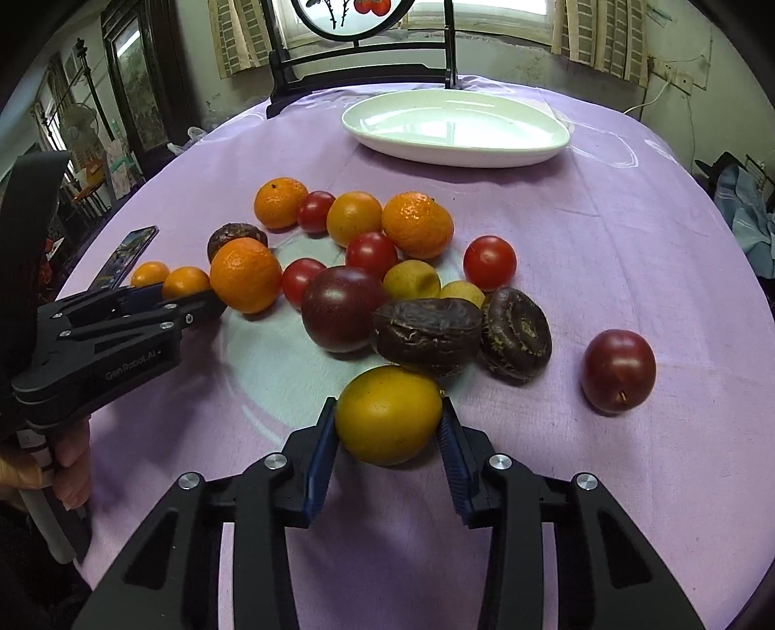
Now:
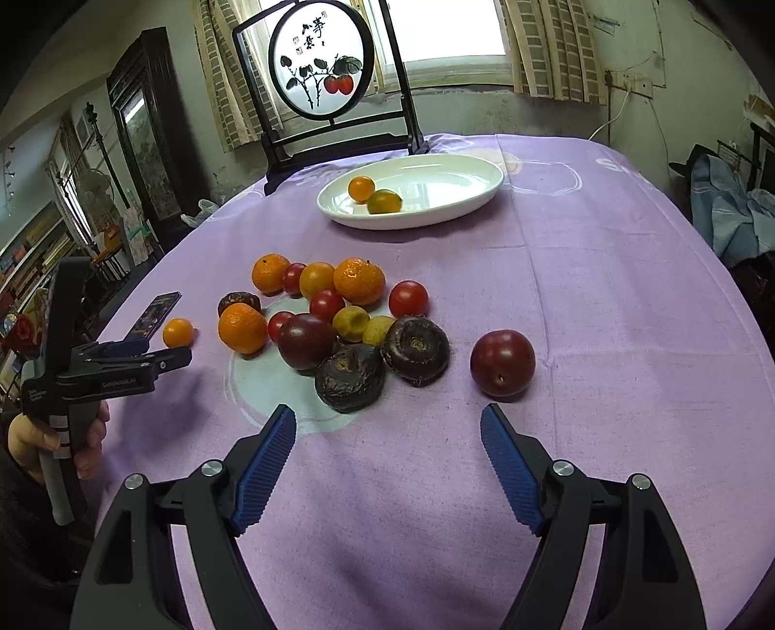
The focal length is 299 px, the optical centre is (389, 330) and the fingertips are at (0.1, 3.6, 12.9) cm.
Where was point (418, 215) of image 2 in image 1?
[476, 154]
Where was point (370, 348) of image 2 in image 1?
[461, 326]
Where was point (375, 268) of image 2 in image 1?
[444, 211]
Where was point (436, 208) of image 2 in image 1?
[498, 150]
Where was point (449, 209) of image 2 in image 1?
[514, 155]
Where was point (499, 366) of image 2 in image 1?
[624, 380]
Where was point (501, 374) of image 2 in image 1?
[623, 389]
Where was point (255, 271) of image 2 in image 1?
[260, 199]
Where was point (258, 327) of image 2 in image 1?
[272, 276]
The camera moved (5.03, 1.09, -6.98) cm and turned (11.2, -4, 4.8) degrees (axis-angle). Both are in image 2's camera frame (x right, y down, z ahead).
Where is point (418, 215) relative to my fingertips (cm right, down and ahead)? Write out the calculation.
Match in image 1: (476, 154)
Lens distortion: too large to triangulate
Estimated depth ≈ 28.1 cm
Right of the camera ≈ 2.9 cm
Down from the camera ≈ -11.4 cm
Offset = (right, down, depth) - fingertips = (2.9, -11.4, 28.1) - (0.1, 3.6, 12.9) = (2.8, -15.0, 15.2) cm
Would the fingertips close on that exact spot? no
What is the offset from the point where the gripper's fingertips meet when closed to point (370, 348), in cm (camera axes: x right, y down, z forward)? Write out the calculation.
Match in image 1: (461, 326)
Lens distortion: small
Without the rotation = (461, 326) rotated by (-11.2, 4, -4.8) degrees = (487, 378)
Disparity in x = 487 - 370 = 117 px
Pixels from centre = 487 - 389 = 98 px
Depth = (focal length · move right - pixels from centre · move ahead) / disparity = (299 · 5.03 - 98 · (-6.98)) / 117 = (1503.97 - (-684.04)) / 117 = 2188.01 / 117 = 18.7 cm
Right of the camera = (x - centre x) · depth / focal length = (370 - 389) · 18.7 / 299 = -1.2 cm
Down from the camera = (y - centre y) · depth / focal length = (348 - 330) · 18.7 / 299 = 1.1 cm
Offset = (right, down, depth) - fingertips = (-1.2, 1.1, 18.7) - (0.1, 3.6, 12.9) = (-1.3, -2.5, 5.8) cm
Would the fingertips close on that exact spot? no
